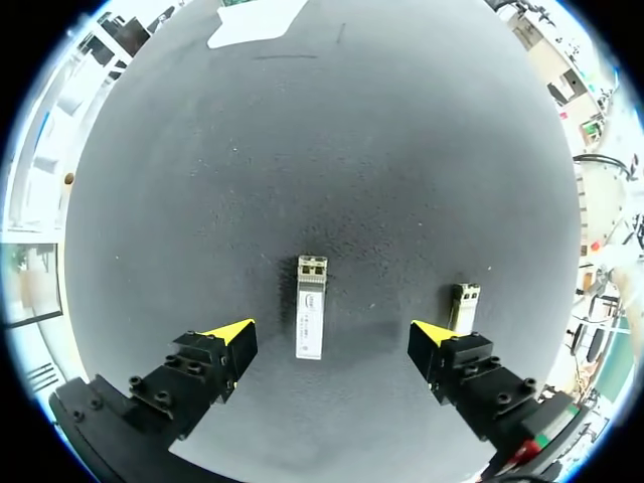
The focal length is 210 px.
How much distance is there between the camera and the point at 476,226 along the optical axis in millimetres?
116

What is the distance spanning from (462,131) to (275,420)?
24.9cm

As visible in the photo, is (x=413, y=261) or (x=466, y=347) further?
(x=413, y=261)

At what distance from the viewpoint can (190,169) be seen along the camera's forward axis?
11.1 centimetres

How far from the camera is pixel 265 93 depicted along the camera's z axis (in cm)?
11.3

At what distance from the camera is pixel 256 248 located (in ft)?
0.366

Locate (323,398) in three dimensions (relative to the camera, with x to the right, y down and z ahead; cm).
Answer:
(-0.5, 9.9, 11.1)

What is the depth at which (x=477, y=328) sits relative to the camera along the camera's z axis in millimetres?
115

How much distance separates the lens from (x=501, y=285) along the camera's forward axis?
0.116 m

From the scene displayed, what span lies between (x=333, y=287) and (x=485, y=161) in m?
0.140

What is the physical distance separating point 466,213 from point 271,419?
195mm

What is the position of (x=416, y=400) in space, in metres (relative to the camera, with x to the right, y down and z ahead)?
(0.060, 0.111, 0.113)

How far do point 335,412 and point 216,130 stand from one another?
0.677ft

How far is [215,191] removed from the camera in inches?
4.38

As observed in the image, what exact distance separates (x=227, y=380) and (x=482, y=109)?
24.9cm

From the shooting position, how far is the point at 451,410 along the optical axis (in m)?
0.114

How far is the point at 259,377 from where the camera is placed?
110 mm

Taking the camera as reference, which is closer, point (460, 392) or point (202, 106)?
point (460, 392)

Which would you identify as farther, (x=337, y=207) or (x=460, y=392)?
(x=337, y=207)

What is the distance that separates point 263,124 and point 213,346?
124 millimetres

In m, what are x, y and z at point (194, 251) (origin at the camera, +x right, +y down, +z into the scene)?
(-0.084, 0.003, 0.110)
